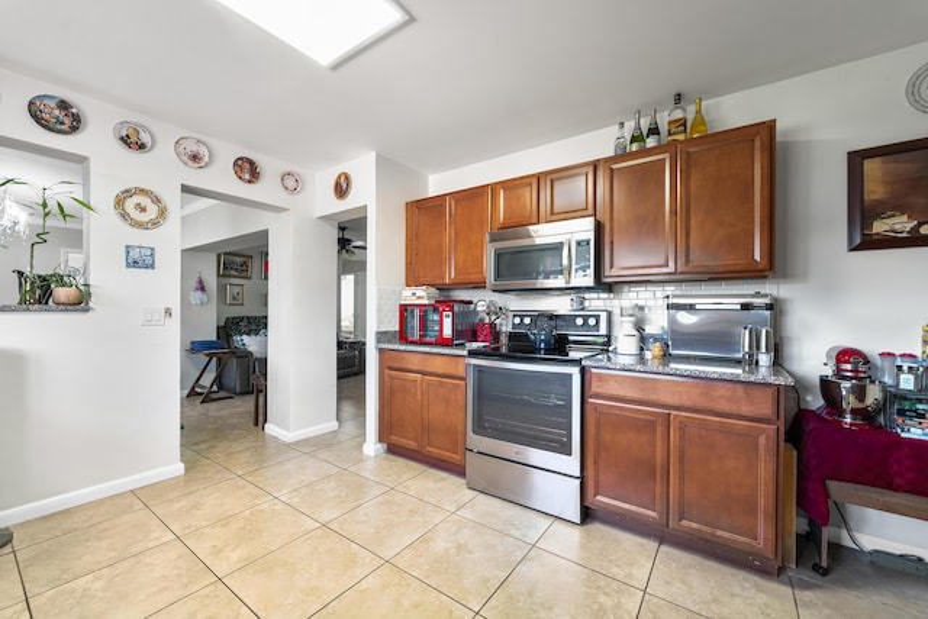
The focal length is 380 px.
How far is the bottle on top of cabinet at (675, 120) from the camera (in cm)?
222.9
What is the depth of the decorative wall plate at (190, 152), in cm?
275.6
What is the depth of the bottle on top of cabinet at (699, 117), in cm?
218.2
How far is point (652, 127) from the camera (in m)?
2.309
